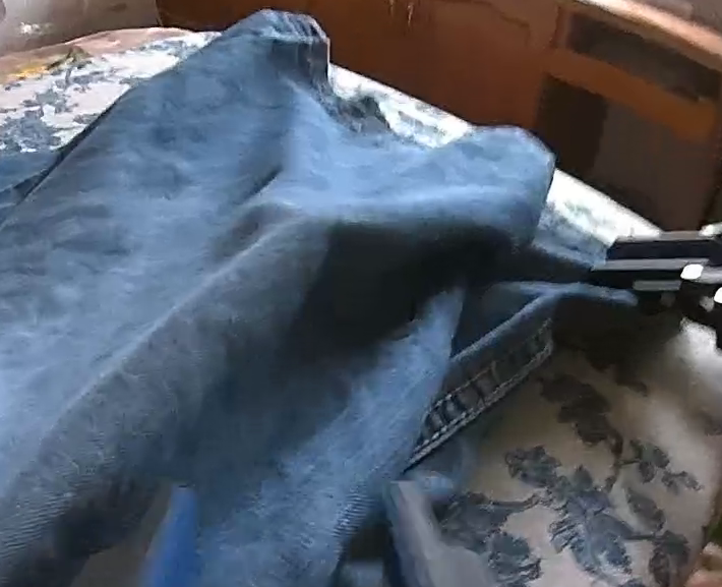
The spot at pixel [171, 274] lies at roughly 192 millimeters from the camera.
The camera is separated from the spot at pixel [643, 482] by 193 millimeters.
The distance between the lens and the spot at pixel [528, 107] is 1332 millimeters.
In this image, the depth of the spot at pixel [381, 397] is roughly 162 millimeters.
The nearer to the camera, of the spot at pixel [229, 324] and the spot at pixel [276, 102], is the spot at pixel [229, 324].
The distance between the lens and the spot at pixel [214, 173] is 249 millimeters.
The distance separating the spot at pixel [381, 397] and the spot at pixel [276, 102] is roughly 192 millimeters.
